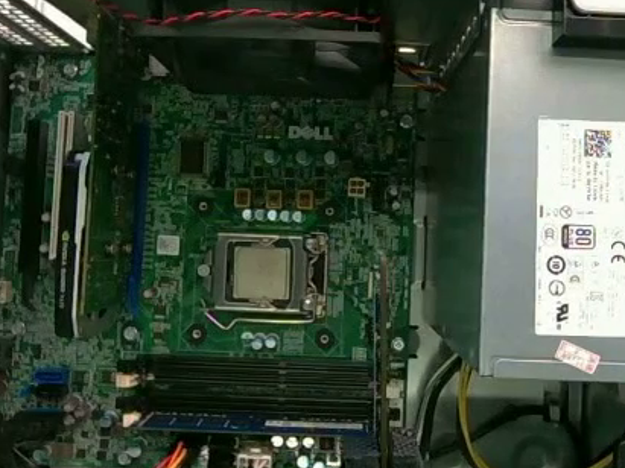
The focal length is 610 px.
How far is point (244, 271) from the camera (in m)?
0.350
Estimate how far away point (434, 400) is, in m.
0.350
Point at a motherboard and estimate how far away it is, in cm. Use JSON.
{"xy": [207, 277], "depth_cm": 35.2}
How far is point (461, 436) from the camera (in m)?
0.328
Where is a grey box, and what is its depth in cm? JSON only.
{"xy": [517, 81], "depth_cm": 22.0}
